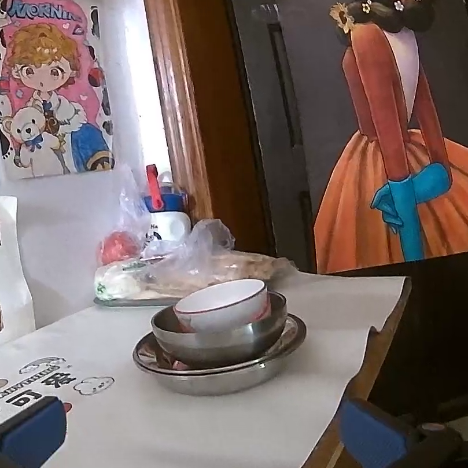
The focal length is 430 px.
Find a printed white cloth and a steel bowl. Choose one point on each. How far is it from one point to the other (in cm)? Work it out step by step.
Printed white cloth: at (144, 450), depth ≈ 29.9 cm
Steel bowl: at (244, 343), depth ≈ 35.9 cm
Gap across the image ≈ 10.7 cm
Depth gap = 35.9 − 29.9 = 6.0 cm
Distance = √(gap across the image² + depth gap²) = √(10.7² + 6.0²) = 12.3 cm
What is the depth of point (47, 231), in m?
0.674
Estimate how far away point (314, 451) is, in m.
0.269
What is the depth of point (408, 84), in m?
0.934
